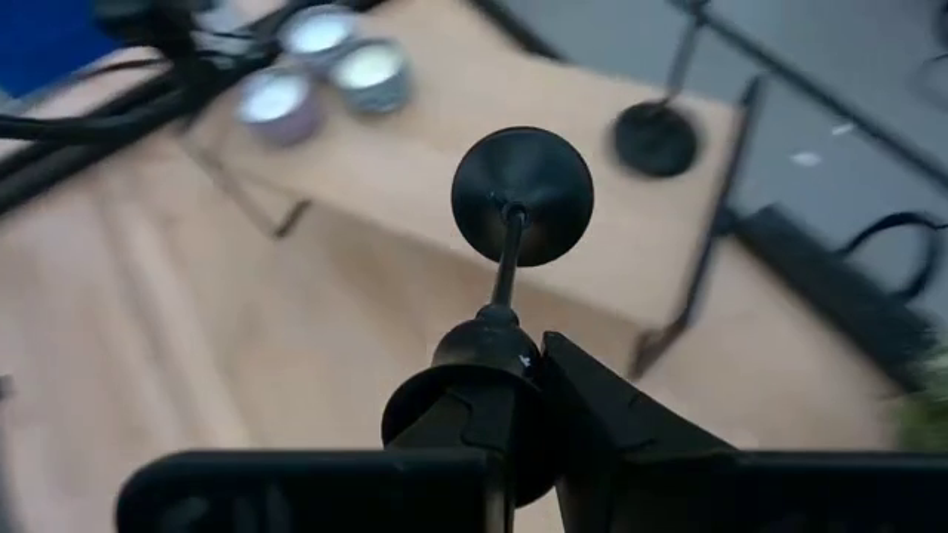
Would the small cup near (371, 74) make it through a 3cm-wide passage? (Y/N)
N.
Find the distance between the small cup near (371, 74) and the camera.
38.5cm.
